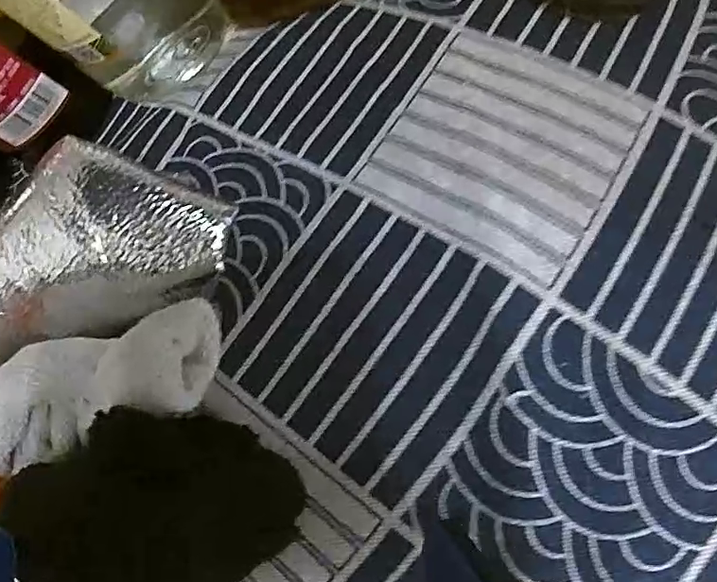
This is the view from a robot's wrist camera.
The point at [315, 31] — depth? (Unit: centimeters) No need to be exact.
21cm from the camera.
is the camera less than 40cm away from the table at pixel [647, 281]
Yes
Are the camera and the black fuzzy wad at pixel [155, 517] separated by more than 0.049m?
Yes
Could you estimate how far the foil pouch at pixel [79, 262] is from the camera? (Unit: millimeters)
The camera is 154mm from the foil pouch at pixel [79, 262].
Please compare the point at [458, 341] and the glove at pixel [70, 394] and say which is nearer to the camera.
The glove at pixel [70, 394] is closer to the camera.
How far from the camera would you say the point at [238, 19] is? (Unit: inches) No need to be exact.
It's 9in away.
